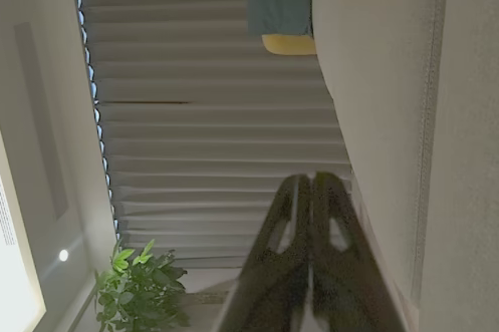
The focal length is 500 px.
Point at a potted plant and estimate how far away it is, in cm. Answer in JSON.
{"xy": [139, 287], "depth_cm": 357.7}
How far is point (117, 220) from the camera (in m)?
4.296
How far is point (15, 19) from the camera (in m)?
3.365
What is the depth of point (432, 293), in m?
0.426
